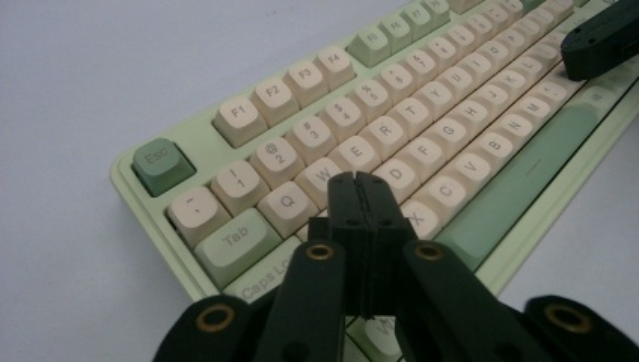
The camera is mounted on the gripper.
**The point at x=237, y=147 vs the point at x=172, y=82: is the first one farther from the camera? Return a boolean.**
false

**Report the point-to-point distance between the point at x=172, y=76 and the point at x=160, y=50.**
about 3.0 cm

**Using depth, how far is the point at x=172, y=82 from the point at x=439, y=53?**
about 16.1 cm

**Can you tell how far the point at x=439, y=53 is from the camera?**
about 17.7 cm

